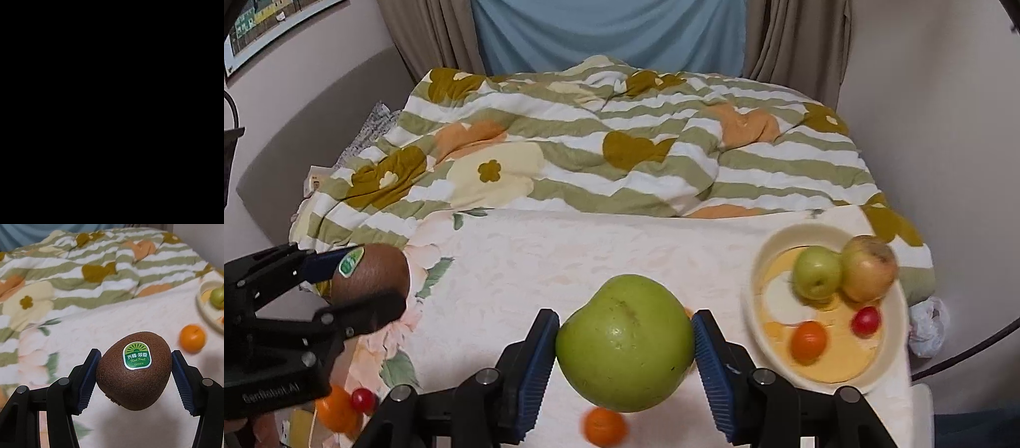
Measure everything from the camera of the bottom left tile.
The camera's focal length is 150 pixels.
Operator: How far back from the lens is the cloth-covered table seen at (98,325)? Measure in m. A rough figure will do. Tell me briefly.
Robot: Estimated at 0.34 metres.
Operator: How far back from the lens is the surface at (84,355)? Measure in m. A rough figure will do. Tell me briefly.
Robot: Estimated at 0.30 metres.
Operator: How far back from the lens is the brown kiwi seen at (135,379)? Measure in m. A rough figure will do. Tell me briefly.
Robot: Estimated at 0.09 metres.
